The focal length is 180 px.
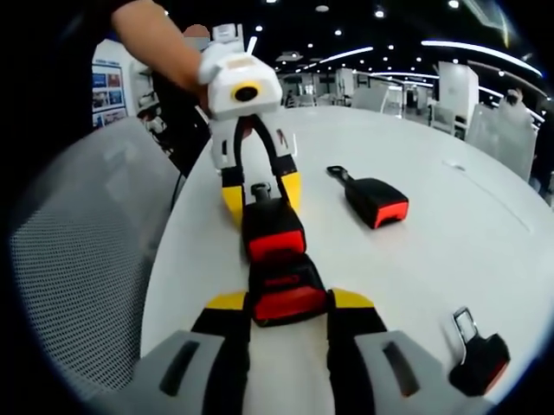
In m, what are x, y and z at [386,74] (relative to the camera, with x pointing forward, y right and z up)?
(4.133, 3.503, 4.663)

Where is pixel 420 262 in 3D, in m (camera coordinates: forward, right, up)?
(0.131, 0.129, -0.048)

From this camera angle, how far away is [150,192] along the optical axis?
0.244 m

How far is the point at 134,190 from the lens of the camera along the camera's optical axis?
208 millimetres

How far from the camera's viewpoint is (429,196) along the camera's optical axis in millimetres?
212

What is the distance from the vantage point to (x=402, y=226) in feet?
0.566

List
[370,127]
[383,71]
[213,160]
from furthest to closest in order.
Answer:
[383,71] > [370,127] > [213,160]

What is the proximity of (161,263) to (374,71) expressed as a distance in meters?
7.169

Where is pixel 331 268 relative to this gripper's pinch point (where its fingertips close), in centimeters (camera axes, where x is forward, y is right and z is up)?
(2.1, 3.6, 1.3)

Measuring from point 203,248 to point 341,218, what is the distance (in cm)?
15.5

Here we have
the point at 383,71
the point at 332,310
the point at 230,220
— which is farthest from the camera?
the point at 383,71

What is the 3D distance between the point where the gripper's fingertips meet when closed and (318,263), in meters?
0.041

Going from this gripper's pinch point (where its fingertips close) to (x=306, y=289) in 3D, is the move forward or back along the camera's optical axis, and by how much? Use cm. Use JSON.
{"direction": "back", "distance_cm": 1.9}

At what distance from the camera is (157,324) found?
0.105 meters

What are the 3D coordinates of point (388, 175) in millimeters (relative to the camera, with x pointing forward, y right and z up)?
(272, 179, 61)

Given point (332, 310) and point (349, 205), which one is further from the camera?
point (349, 205)

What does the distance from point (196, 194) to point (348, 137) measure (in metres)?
0.434

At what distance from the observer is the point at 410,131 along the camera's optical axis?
1.905 feet

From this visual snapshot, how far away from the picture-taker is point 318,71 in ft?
16.042

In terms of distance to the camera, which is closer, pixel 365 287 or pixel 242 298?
pixel 242 298

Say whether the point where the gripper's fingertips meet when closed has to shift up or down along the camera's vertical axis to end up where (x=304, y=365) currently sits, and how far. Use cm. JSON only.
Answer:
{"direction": "down", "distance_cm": 3.5}

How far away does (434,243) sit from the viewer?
0.473 feet

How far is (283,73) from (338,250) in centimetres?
679.2

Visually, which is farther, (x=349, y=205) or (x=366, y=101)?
(x=366, y=101)

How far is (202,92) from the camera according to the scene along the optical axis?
0.175 metres

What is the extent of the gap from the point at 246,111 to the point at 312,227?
0.141 meters

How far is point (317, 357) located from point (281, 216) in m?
0.119
